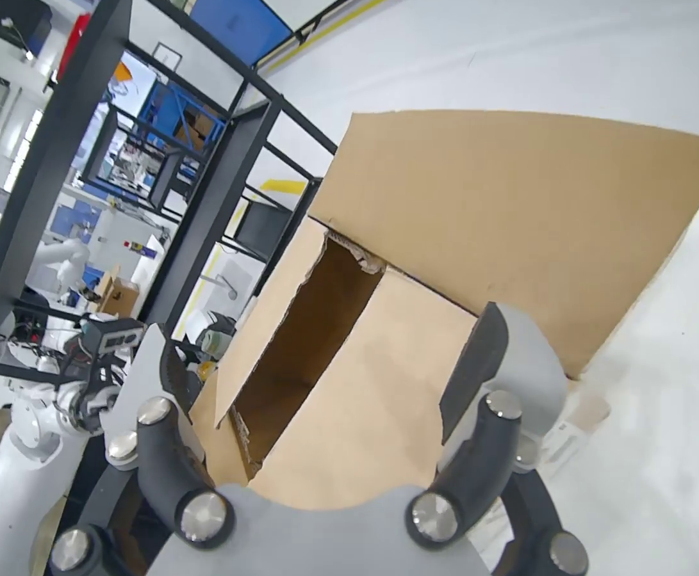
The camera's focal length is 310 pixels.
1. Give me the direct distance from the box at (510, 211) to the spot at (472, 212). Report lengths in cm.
2.4
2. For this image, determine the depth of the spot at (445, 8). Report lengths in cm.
167.4
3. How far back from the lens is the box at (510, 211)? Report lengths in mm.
180
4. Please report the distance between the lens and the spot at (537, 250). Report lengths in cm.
16.4
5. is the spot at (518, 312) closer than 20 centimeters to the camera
Yes
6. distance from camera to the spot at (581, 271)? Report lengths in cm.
14.7
